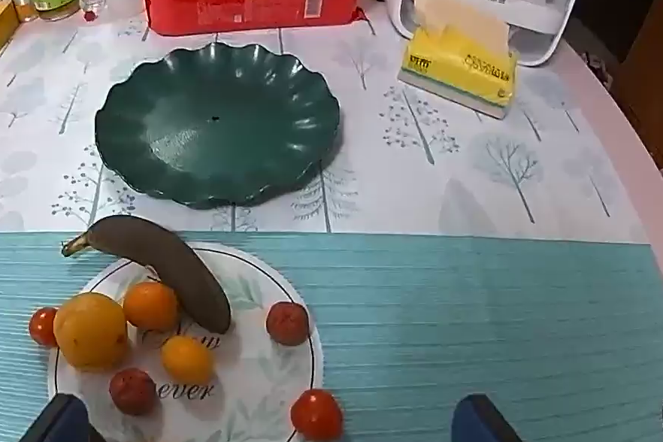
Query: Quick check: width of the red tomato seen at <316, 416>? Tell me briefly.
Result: Somewhere near 3.3 centimeters.
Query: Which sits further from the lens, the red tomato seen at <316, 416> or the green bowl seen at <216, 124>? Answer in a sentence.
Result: I think the green bowl.
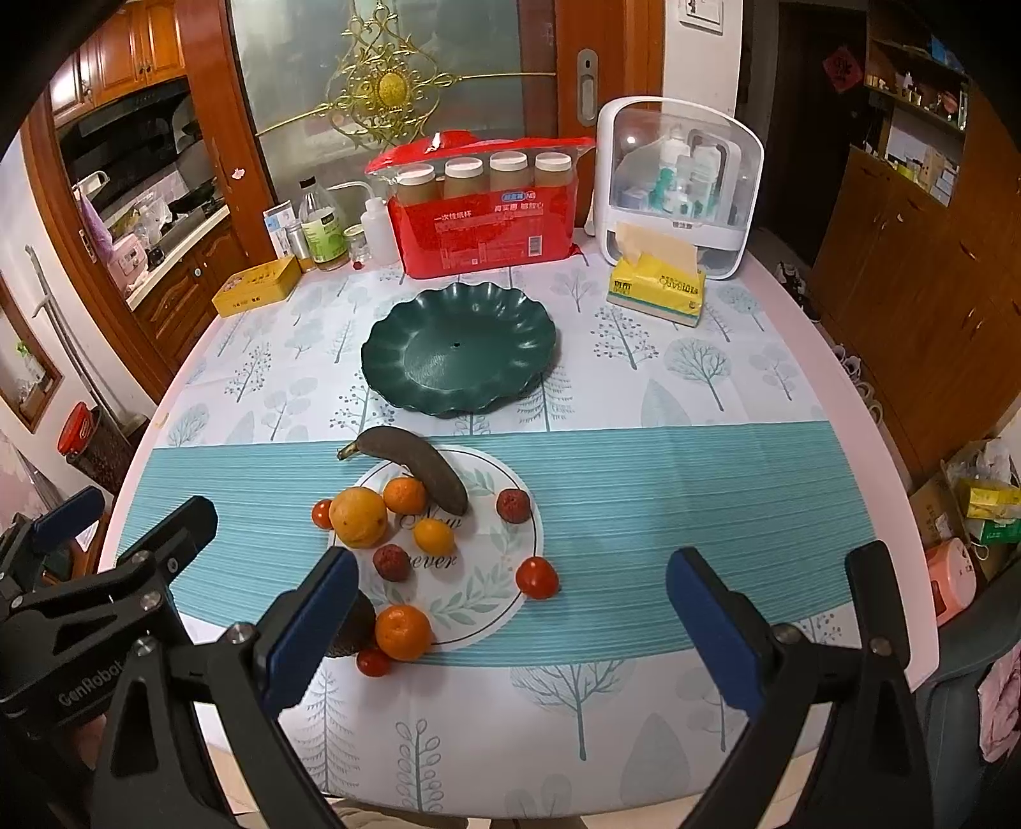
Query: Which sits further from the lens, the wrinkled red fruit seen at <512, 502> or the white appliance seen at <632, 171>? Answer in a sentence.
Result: I think the white appliance.
